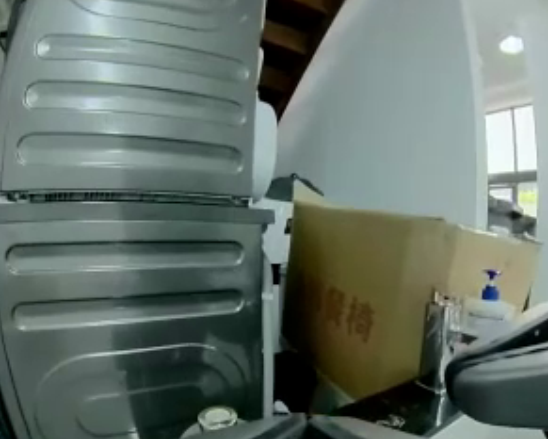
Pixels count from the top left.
Input: Tell me if pixel (x=402, y=110) is beyond 500 mm from the camera.
a. Yes
b. No
Output: a
Input: Which sits closer to the camera, pixel (x=177, y=287) or pixel (x=262, y=210), in this frame?
a. pixel (x=262, y=210)
b. pixel (x=177, y=287)
Output: b
Input: I need to know if pixel (x=304, y=48) is closer than 3000 mm to the camera.
a. Yes
b. No
Output: a
Input: What distance is pixel (x=140, y=49) from the camera at?
a. 3772 mm
b. 1883 mm
c. 940 mm
d. 469 mm
Output: d
Input: What's the z-distance of pixel (x=74, y=87) from the camera?
a. 420 mm
b. 210 mm
Output: a
